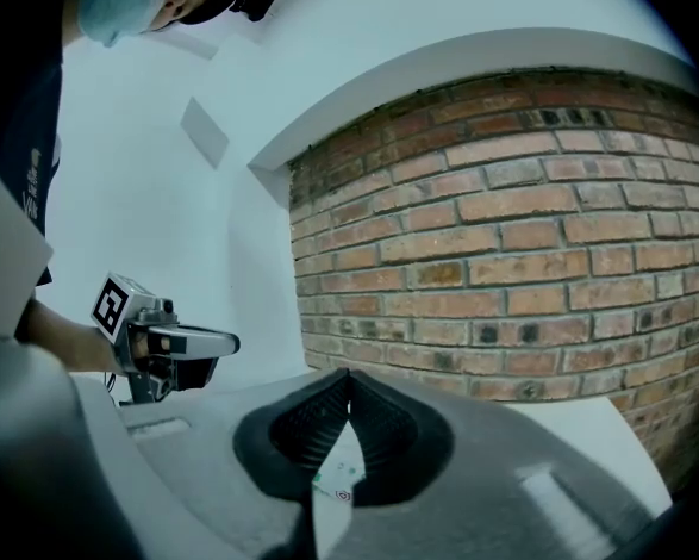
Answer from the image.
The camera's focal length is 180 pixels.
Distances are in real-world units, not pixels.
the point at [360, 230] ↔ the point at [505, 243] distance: 30.8cm
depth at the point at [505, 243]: 26.3cm
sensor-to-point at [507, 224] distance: 25.8cm
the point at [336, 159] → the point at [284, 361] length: 62.6cm
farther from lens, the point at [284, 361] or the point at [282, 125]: the point at [284, 361]
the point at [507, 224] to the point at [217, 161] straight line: 82.5cm
